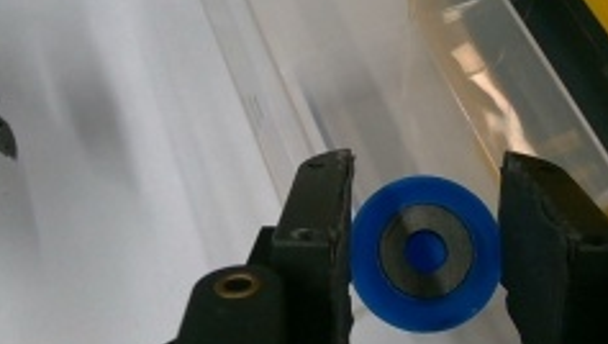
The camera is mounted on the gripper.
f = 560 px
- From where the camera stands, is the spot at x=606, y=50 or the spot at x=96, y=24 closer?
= spot at x=606, y=50
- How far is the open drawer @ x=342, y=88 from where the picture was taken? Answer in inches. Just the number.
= 10.4
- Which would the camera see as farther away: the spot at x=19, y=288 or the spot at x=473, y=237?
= spot at x=19, y=288
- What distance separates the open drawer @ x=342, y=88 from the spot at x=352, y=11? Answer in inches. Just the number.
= 1.7
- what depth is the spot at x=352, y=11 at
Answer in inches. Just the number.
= 9.0
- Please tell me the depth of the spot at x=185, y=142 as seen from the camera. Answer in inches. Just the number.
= 10.2
